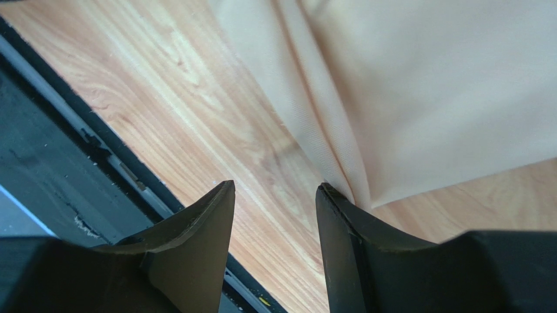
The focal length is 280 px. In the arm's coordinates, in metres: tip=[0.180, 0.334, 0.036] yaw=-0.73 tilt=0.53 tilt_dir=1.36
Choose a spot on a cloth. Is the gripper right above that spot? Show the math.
Cloth: at (409, 83)
Going straight down, the gripper lands at: (284, 168)
Error right in the image ≈ 0.058 m
Error up in the image ≈ 0.055 m
Image right, in the arm's axes = (cos(yaw), sin(yaw)) = (cos(-0.73), sin(-0.73)) = (0.745, -0.667)
Image up, in the arm's axes = (-sin(yaw), cos(yaw)) = (0.667, 0.745)
Move = error right × image right + error up × image up = 0.058 × (0.745, -0.667) + 0.055 × (0.667, 0.745) = (0.080, 0.002) m
Goal = tip + move = (0.180, 0.334) + (0.080, 0.002) = (0.260, 0.336) m
Length of the move = √(0.080² + 0.002²) = 0.080 m
Lined up (within 0.02 m)? 0.080 ≥ 0.02, so no
